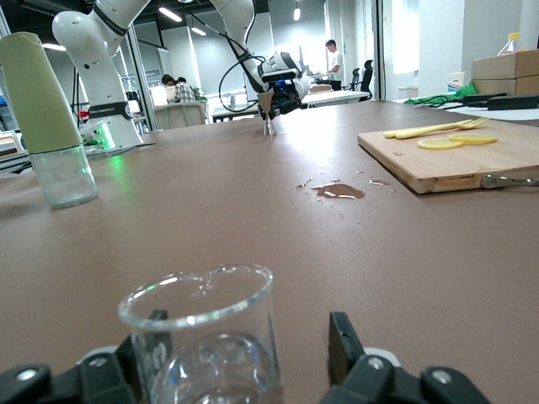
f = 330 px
**What is the lateral distance, with direction, from the gripper tips to the cup seen at <203, 337>?**
left by 0.016 m

**How far away from the viewer does the cup seen at <203, 337> sit?
[a] 0.124 m [b] 0.033 m [c] 0.241 m [d] 0.064 m**
[a]

